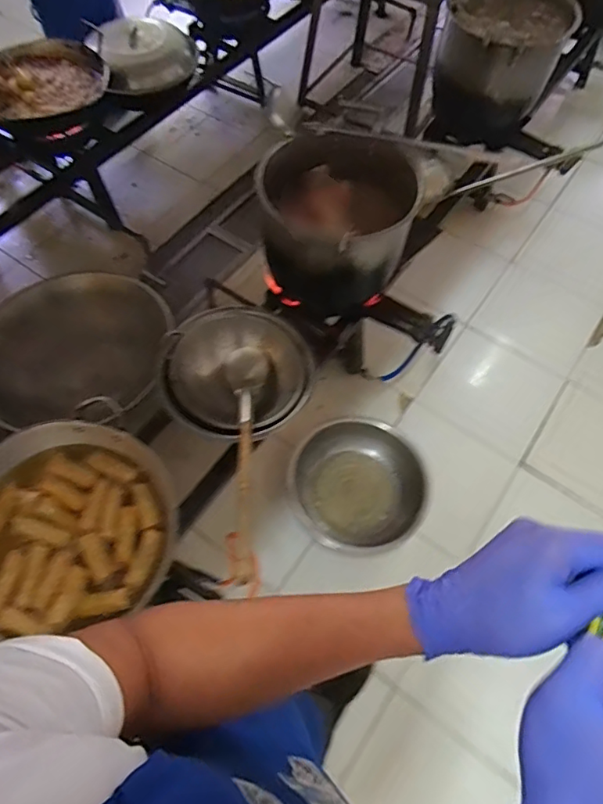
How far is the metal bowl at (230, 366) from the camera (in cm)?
143.7
